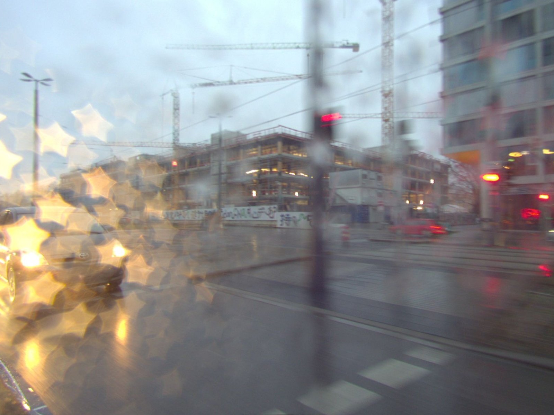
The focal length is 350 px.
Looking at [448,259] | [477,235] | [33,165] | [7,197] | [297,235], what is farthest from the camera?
[7,197]

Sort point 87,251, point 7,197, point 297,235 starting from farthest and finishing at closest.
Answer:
point 7,197
point 297,235
point 87,251

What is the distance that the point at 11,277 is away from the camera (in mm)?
6191

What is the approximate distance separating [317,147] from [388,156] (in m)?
62.5

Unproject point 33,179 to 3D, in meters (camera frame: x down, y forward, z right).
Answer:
(-2.21, 28.32, -19.53)

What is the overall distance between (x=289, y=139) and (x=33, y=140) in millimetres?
43255

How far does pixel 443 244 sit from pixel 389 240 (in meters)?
2.46

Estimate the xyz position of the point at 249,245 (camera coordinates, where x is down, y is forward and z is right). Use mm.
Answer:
(1420, 13238, -1021)

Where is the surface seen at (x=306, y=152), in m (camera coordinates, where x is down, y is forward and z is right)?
(-10.59, 68.31, 6.00)

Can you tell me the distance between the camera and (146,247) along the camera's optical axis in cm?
2990

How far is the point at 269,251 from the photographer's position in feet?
35.7

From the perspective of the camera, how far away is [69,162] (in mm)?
29365

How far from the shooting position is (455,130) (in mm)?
14966

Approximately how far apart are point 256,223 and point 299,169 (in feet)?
95.8

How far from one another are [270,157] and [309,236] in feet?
84.4

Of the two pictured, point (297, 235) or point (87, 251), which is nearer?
point (87, 251)

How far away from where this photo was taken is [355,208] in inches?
2138

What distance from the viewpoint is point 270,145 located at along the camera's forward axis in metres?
68.9

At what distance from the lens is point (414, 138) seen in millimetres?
8324

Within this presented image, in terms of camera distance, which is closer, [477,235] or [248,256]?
[248,256]

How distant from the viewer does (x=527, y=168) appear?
13595mm

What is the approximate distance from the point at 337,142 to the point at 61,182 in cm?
5538

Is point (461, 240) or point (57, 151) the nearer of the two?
point (461, 240)
